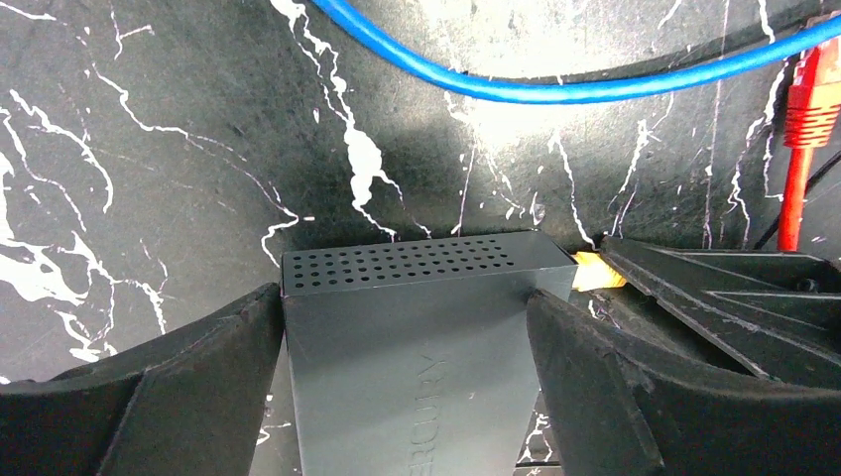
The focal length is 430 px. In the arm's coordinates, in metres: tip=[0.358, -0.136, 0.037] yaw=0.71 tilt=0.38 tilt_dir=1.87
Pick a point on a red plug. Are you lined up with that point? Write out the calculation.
Red plug: at (815, 88)
Spot straight below the gripper: (405, 293)
Error right in the image ~ 0.141 m
Error up in the image ~ 0.063 m
Image right, in the arm's axes = (cos(yaw), sin(yaw)) = (cos(0.71), sin(0.71)) = (0.758, 0.652)
Image up, in the arm's axes = (-sin(yaw), cos(yaw)) = (-0.652, 0.758)
Move = error right * image right + error up * image up = 0.141 * (0.758, 0.652) + 0.063 * (-0.652, 0.758) = (0.066, 0.140) m
Goal = tip + move = (0.358, -0.136) + (0.066, 0.140) = (0.424, 0.004) m
Distance to move = sqrt(0.066**2 + 0.140**2) = 0.155 m
Lined up (within 0.02 m)? 0.155 >= 0.02, so no
